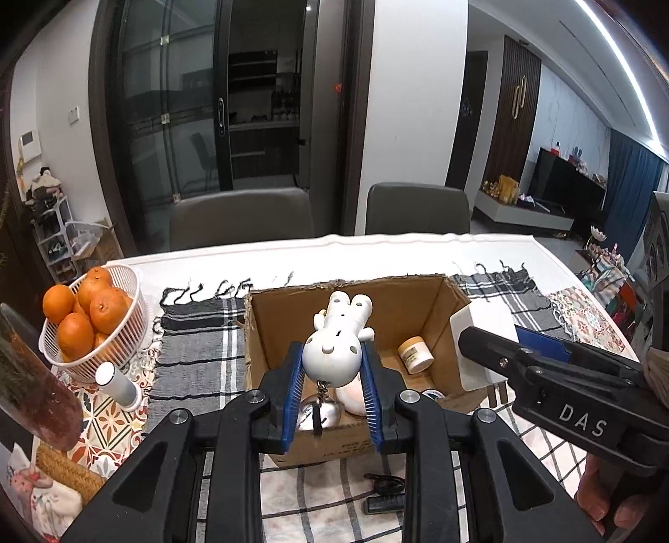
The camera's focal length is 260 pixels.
Weighing the surface at column 277, row 174 against the surface at column 366, row 193 for camera distance, the nearer is the surface at column 366, row 193.
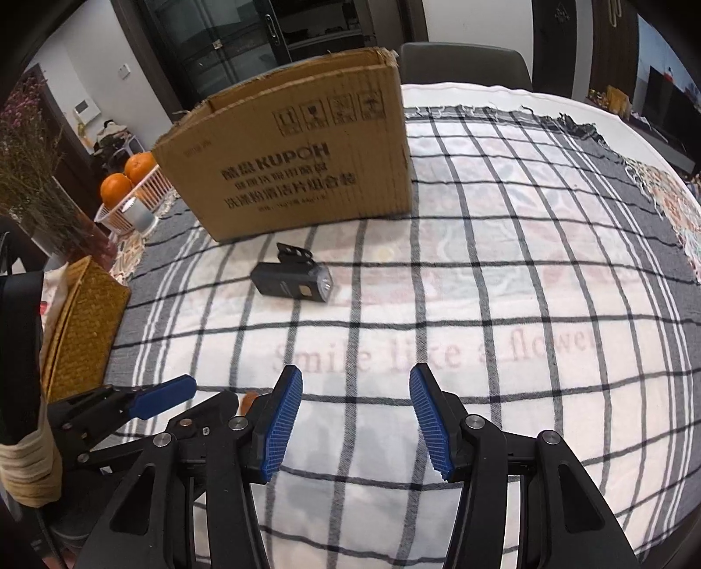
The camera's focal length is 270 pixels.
Weighing the surface at column 177, row 228 against the surface at column 529, row 327 for camera distance, the nearer is the surface at column 529, row 327.
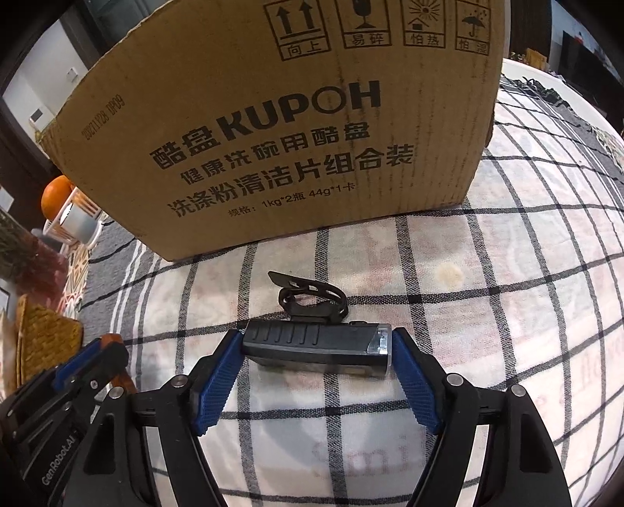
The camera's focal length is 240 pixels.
Weighing the surface at column 409, row 390 against the surface at column 326, row 202 for camera distance, the nearer is the surface at column 409, row 390.
